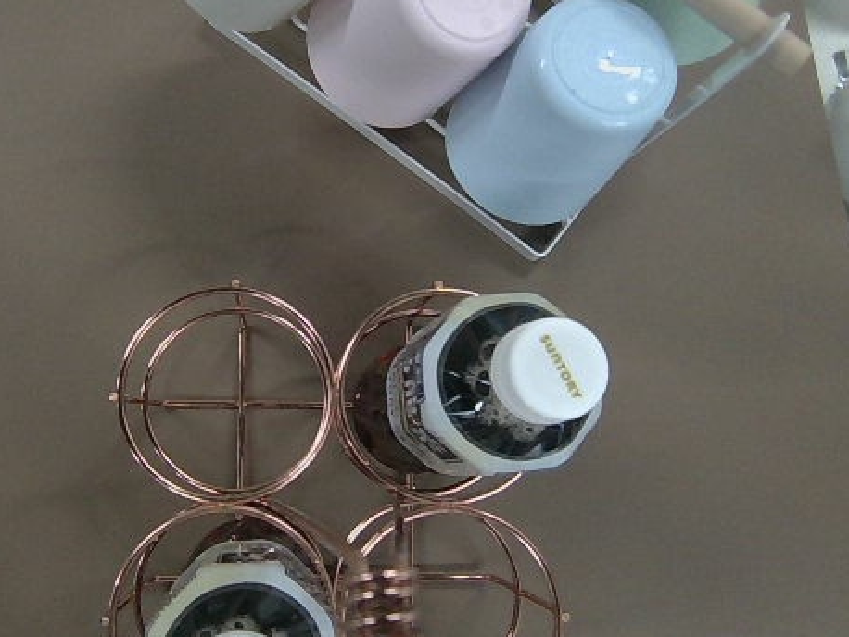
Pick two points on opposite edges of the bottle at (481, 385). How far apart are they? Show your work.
Physical span: about 6.7 cm
Edge pixels: (481, 297), (481, 474)
Span in pixels = 474 - 297 = 177 px
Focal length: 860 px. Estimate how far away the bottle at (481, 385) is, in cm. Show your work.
Depth = focal length * physical span / span in pixels = 860 * 6.7 / 177 = 32.6 cm
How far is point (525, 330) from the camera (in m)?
0.296
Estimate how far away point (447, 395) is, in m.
0.318
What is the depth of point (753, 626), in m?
0.454
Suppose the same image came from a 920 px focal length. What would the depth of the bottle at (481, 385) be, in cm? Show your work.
Depth = focal length * physical span / span in pixels = 920 * 6.7 / 177 = 34.8 cm
